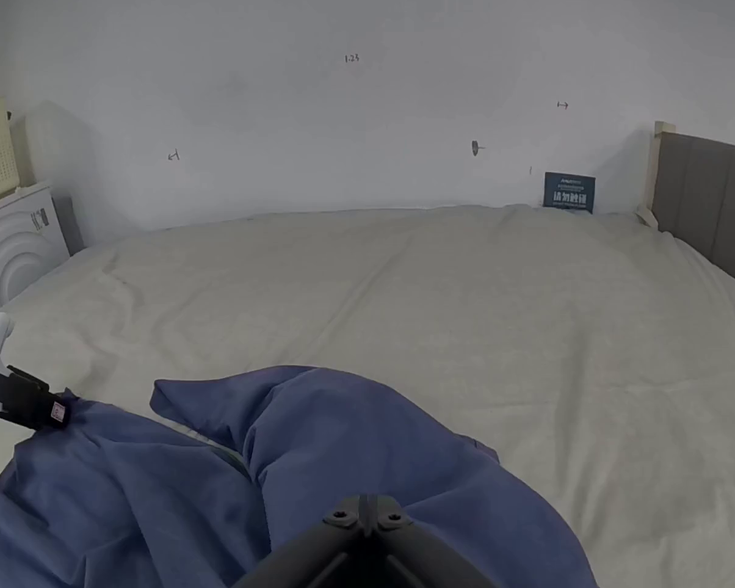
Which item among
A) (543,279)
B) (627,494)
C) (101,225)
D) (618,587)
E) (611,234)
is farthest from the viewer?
(101,225)

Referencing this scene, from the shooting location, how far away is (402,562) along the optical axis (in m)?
0.065

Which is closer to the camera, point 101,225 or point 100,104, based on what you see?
point 100,104

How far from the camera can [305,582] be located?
5.6 cm

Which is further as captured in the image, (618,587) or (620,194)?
(620,194)

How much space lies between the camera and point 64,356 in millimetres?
390

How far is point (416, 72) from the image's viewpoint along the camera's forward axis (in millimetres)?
867

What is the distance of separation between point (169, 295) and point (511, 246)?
622 millimetres

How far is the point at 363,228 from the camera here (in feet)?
2.564

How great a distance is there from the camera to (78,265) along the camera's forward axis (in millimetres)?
844

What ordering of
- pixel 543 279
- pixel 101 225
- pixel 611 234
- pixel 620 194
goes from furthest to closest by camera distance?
pixel 101 225 > pixel 620 194 > pixel 611 234 > pixel 543 279

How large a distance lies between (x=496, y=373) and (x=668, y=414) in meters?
0.183

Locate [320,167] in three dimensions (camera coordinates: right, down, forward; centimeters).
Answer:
(-14.2, -38.8, 101.9)

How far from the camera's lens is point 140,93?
0.939 m

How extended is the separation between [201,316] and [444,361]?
333mm

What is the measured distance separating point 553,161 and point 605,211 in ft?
0.803

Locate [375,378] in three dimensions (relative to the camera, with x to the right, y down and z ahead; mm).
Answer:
(7, 79, 321)

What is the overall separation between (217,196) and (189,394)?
0.988 metres

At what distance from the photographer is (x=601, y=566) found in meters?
0.138

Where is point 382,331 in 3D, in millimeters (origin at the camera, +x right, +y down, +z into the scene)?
(17, 42, 390)

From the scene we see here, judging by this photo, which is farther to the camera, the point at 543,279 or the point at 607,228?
the point at 607,228

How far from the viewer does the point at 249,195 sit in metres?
1.079

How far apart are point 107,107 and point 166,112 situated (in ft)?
1.013
